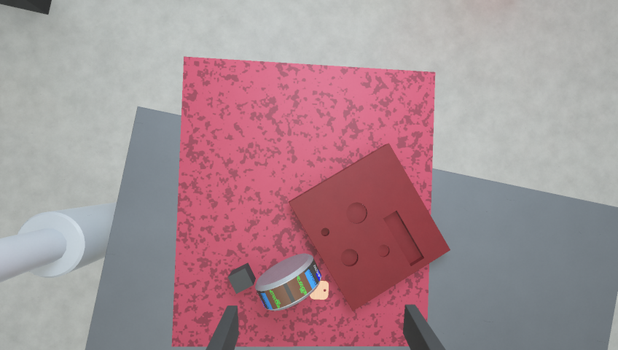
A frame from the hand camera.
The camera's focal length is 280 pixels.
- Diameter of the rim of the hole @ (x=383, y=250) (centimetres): 2
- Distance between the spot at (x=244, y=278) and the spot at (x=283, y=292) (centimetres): 8
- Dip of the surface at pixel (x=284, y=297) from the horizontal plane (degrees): 8
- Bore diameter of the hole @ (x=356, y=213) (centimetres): 3
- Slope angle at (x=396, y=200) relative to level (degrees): 0
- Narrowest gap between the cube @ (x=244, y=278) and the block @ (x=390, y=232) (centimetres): 10
